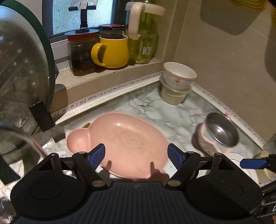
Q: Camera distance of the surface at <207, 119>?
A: 320 millimeters
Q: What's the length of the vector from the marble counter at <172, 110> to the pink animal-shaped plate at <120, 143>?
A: 214 millimeters
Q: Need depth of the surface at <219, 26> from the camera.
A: 269 millimeters
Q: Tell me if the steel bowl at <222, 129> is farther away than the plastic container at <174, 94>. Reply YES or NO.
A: NO
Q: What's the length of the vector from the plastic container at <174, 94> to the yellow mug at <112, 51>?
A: 241 millimeters
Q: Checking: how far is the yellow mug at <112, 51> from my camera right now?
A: 281 millimeters
